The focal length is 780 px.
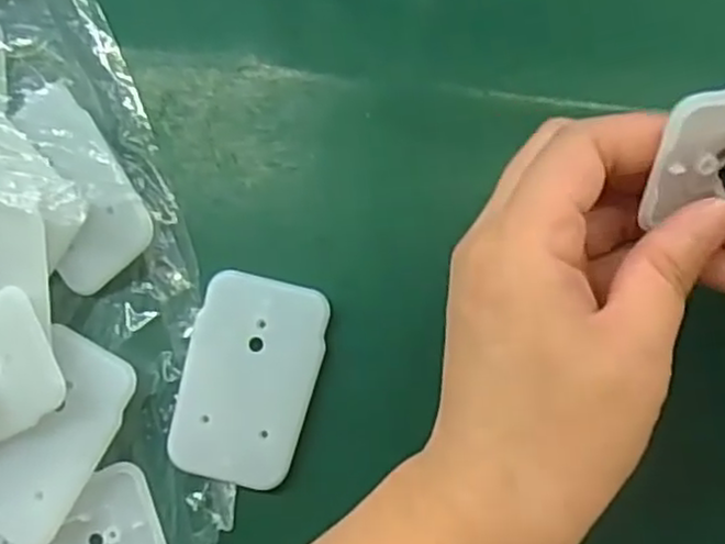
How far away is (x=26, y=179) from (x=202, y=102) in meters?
0.065

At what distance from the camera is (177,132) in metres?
0.281

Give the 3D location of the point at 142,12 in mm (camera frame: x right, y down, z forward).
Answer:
(-81, -95, 286)

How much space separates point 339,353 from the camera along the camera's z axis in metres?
0.272

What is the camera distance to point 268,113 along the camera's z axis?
0.916 ft

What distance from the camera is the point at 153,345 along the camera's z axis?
277 millimetres

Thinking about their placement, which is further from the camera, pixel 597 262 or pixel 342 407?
pixel 342 407

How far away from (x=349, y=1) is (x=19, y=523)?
213mm

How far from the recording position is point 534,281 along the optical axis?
0.184 m

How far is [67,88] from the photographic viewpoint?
274 millimetres

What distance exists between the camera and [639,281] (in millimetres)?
201

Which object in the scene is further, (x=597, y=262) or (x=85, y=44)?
(x=85, y=44)

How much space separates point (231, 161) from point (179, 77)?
3.7 cm

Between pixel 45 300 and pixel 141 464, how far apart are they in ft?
0.211

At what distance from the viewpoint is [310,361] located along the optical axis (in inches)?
10.52

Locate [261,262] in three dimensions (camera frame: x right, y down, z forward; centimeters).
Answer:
(-3.5, -0.4, 27.4)

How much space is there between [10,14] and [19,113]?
0.139 feet

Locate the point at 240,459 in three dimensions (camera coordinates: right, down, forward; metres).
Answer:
(-0.041, 0.063, 0.265)

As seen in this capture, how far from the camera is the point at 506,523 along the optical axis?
18.6cm

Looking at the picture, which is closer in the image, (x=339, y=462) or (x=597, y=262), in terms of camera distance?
(x=597, y=262)
